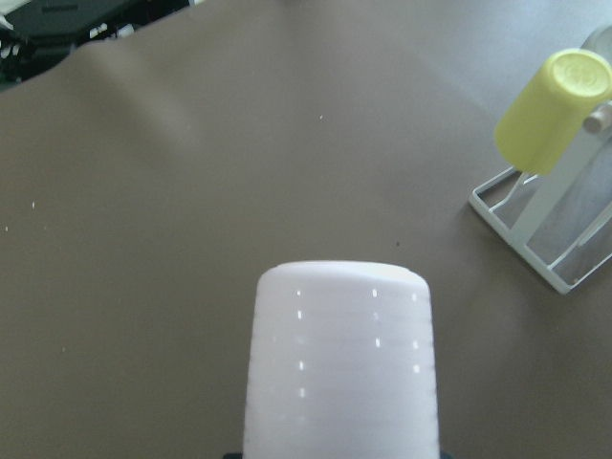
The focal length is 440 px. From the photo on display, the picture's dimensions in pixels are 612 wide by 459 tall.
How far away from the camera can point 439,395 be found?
377 millimetres

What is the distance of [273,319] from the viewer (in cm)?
12.2

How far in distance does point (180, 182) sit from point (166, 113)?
0.130 metres

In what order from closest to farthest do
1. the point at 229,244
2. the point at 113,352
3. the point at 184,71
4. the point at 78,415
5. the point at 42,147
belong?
the point at 78,415 → the point at 113,352 → the point at 229,244 → the point at 42,147 → the point at 184,71

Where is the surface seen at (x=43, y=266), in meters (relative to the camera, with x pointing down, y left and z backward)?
(0.037, 0.288, -0.487)

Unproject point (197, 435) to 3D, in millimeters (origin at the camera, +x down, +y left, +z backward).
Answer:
(175, 94, -383)

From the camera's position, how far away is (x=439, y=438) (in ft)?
1.175

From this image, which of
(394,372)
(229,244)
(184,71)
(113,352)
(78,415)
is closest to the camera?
(394,372)

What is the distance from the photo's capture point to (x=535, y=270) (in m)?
0.432

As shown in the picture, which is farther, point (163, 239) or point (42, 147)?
point (42, 147)

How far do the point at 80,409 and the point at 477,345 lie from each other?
35.8 cm

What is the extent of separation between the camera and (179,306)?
45.0cm

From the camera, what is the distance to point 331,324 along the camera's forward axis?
4.43 inches

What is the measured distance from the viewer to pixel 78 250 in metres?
0.497

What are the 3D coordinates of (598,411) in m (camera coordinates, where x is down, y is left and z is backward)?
(0.148, -0.241, -0.365)

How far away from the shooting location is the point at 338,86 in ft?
2.059

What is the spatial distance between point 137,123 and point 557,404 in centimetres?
57.8

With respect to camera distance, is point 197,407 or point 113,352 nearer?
point 197,407

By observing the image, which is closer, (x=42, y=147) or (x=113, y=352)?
(x=113, y=352)

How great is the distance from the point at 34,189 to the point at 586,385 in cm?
62.8

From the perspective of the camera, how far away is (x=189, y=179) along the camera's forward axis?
1.797 feet

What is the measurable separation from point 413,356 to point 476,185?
16.83 inches

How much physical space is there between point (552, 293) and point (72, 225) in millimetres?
518
